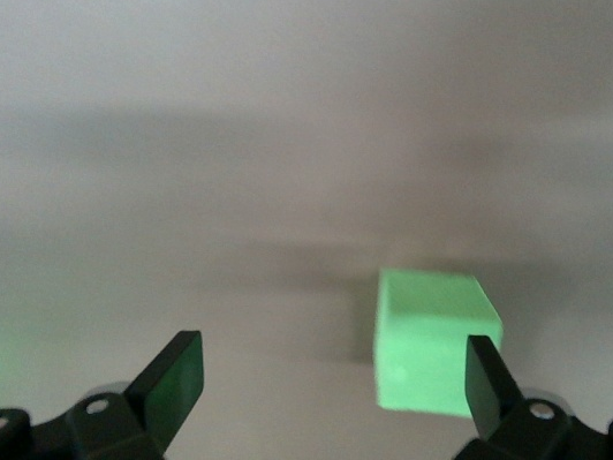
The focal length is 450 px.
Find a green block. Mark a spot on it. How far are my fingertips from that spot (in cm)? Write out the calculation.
Where the fingertips would meet: at (335, 357), depth: about 16.4 cm
Green block: at (430, 310), depth: about 23.2 cm
Forward = object depth - fingertip depth = 23.2 - 16.4 = 6.8 cm
Right of the fingertips: about 4.5 cm
Down from the fingertips: about 0.1 cm
Total distance = sqrt(forward^2 + right^2 + down^2) = sqrt(6.8^2 + 4.5^2 + 0.1^2) = 8.2 cm
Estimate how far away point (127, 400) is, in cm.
11.1
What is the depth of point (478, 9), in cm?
23.7
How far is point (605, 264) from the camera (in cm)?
28.4
